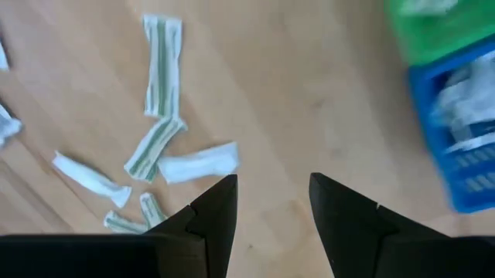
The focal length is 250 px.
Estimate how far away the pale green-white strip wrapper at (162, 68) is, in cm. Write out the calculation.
Actual span: about 8.5 cm
Edges: (162, 16), (162, 117)
Apparent span = 117 - 16 = 101 px
Distance = focal length * actual span / apparent span = 250 * 8.5 / 101 = 21.0 cm
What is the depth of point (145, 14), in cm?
19.7
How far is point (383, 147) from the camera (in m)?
0.221
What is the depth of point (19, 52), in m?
0.223
